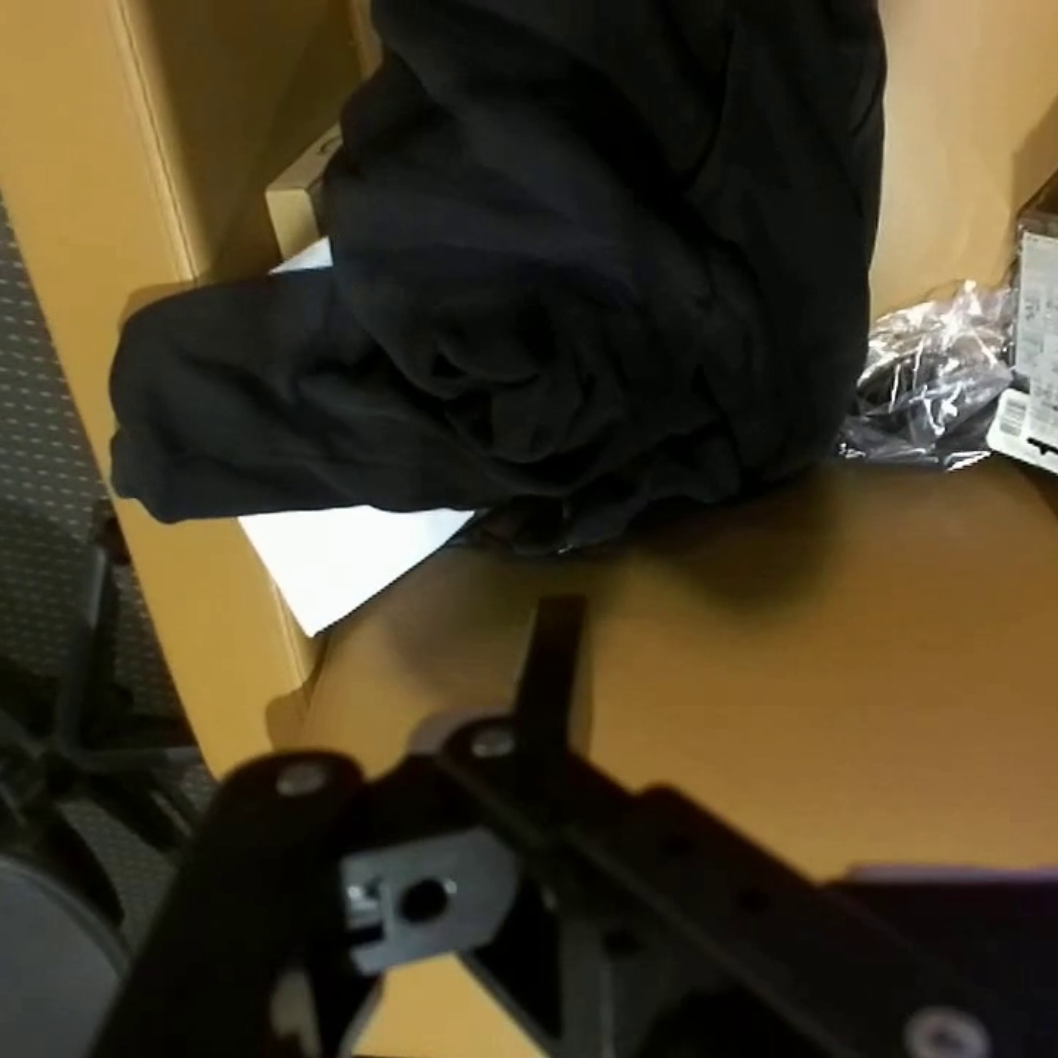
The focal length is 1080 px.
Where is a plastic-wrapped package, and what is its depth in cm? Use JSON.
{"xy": [938, 376], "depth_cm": 79.4}
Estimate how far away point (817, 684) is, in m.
0.692
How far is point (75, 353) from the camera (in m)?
0.610
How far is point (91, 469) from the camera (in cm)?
146.1
